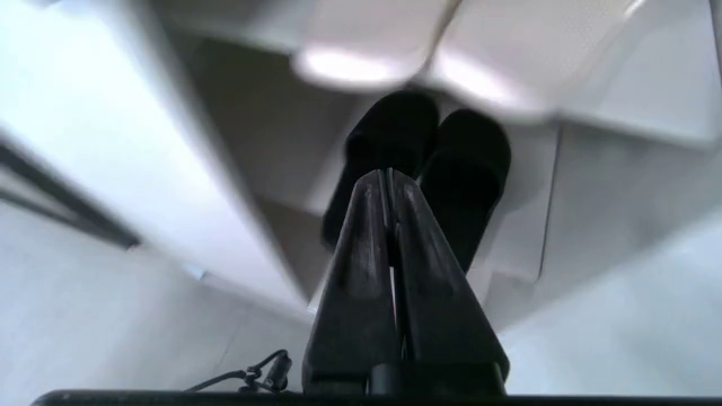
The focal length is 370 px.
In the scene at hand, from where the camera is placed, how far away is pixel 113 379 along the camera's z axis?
2.278 ft

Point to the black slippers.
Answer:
[420, 152]
